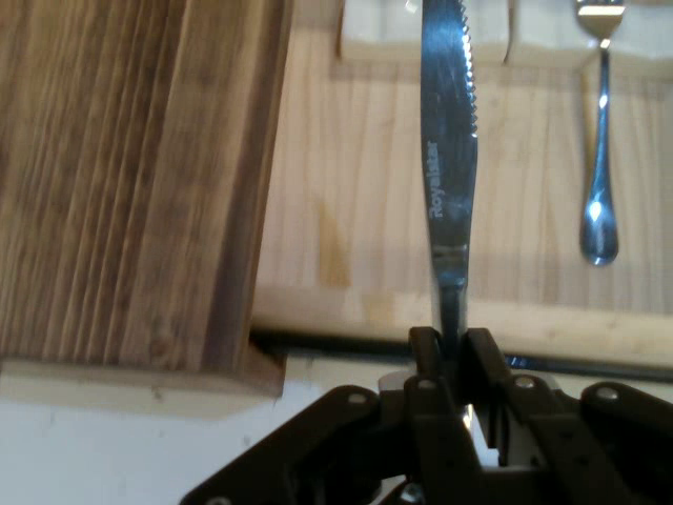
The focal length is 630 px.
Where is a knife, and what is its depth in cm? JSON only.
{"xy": [447, 81], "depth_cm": 15.7}
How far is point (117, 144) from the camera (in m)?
0.289
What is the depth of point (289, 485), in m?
0.104
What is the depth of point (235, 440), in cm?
37.5
